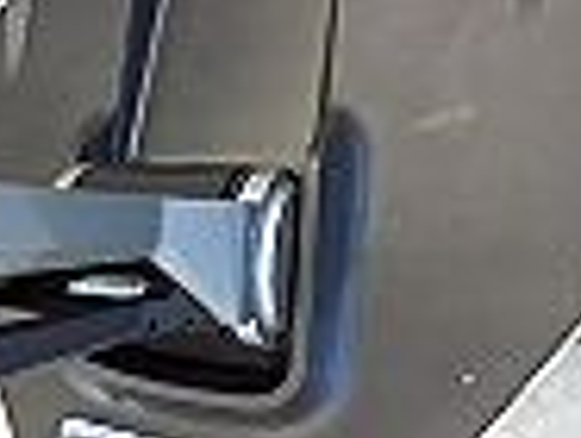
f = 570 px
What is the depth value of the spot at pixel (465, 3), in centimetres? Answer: Close to 41.0 cm.
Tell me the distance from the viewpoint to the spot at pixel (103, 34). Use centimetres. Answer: Maybe 51.2 cm.
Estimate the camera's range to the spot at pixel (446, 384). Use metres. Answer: Roughly 0.374 m from the viewpoint.
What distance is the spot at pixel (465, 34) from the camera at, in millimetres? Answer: Roughly 407 mm from the viewpoint.
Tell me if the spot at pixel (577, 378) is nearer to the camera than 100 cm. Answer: yes
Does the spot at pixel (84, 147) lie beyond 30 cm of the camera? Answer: yes
